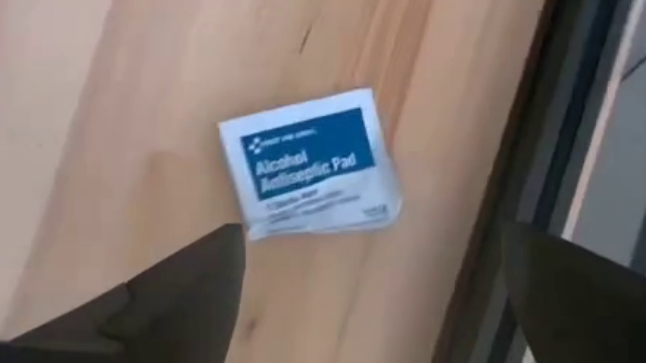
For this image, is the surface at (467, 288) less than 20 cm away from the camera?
Yes.
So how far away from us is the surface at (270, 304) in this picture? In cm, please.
15.7 cm.
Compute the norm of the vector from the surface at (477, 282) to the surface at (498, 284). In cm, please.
0.8 cm.
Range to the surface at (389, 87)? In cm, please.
15.2 cm.
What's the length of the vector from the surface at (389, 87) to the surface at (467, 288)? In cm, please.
7.2 cm.
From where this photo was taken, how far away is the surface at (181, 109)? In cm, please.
14.0 cm.
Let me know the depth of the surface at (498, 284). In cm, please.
14.9 cm.
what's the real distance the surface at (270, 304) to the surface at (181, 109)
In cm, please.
6.8 cm.
